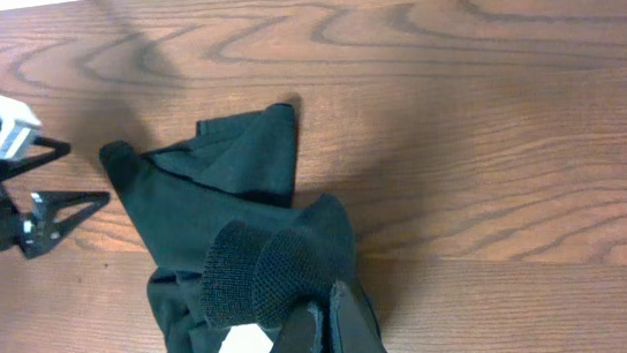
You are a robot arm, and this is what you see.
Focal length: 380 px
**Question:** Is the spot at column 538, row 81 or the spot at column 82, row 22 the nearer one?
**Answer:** spot at column 538, row 81

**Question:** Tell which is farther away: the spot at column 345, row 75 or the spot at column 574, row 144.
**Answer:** spot at column 345, row 75

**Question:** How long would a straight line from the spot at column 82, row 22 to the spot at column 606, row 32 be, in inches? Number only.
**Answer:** 25.6

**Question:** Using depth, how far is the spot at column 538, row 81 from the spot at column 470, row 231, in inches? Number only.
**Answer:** 6.7

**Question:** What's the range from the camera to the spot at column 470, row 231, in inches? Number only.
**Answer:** 14.3

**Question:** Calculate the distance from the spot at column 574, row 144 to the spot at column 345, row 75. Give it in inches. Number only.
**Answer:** 9.6

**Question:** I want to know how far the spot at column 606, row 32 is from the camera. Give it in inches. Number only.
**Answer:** 14.6

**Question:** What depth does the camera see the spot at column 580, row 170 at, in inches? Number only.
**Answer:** 13.9

